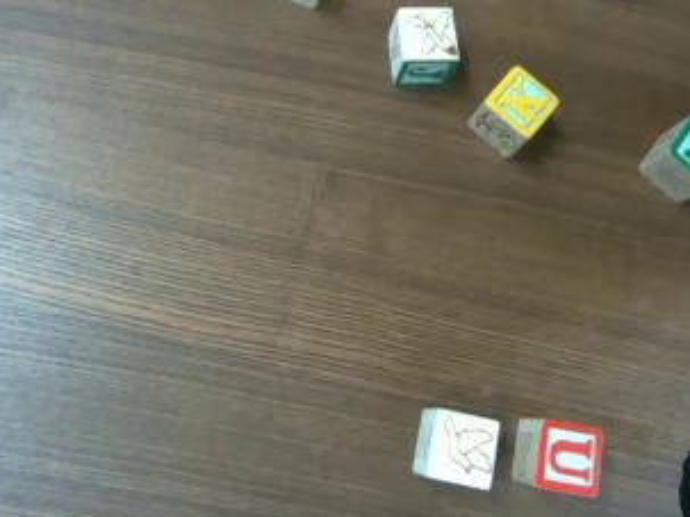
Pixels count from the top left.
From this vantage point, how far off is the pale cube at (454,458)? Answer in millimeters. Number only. 327
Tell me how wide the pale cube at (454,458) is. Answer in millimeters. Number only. 34
